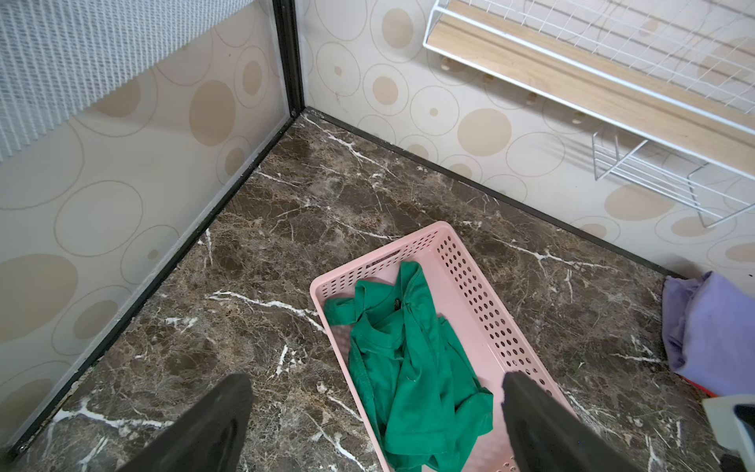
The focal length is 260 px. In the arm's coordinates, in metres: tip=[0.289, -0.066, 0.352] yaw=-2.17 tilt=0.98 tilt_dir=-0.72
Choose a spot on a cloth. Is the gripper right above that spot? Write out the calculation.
Cloth: at (426, 400)
Where the gripper would land: (335, 388)
Offset right in the image ≈ 0.118 m
Offset up in the image ≈ -0.014 m
Image right, in the arm's axes = (cos(yaw), sin(yaw)) = (cos(-2.17), sin(-2.17)) = (-0.564, -0.826)
Image up, in the arm's axes = (-sin(yaw), cos(yaw)) = (0.826, -0.564)
Move = offset right · image right + offset up · image up = 0.118 · (-0.564, -0.826) + (-0.014) · (0.826, -0.564) = (-0.078, -0.090) m
Goal = tip + move = (0.289, -0.066) + (-0.078, -0.090) = (0.211, -0.156) m
Length of the move = √((-0.078)² + (-0.090)²) = 0.119 m
Lined up (within 0.02 m)? 0.119 ≥ 0.02, so no
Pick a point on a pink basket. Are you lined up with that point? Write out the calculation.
Pink basket: at (496, 346)
Where the gripper would land: (335, 388)
Offset right in the image ≈ 0.263 m
Offset up in the image ≈ 0.057 m
Image right, in the arm's axes = (cos(yaw), sin(yaw)) = (cos(-2.17), sin(-2.17)) = (-0.564, -0.826)
Image up, in the arm's axes = (-sin(yaw), cos(yaw)) = (0.826, -0.564)
Move = offset right · image right + offset up · image up = 0.263 · (-0.564, -0.826) + 0.057 · (0.826, -0.564) = (-0.101, -0.249) m
Goal = tip + move = (0.289, -0.066) + (-0.101, -0.249) = (0.188, -0.315) m
Length of the move = √((-0.101)² + (-0.249)²) = 0.269 m
Lined up (within 0.02 m)? 0.269 ≥ 0.02, so no
